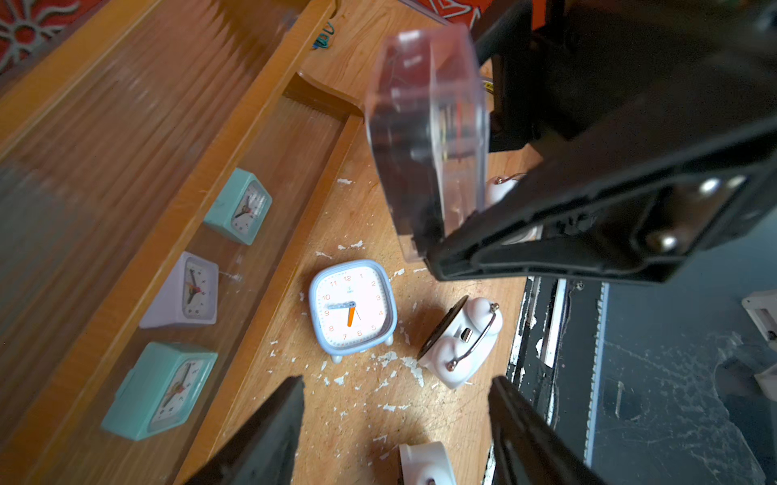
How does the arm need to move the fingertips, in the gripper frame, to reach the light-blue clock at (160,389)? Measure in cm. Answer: 17.9 centimeters to the left; 10.6 centimeters down; 7.4 centimeters forward
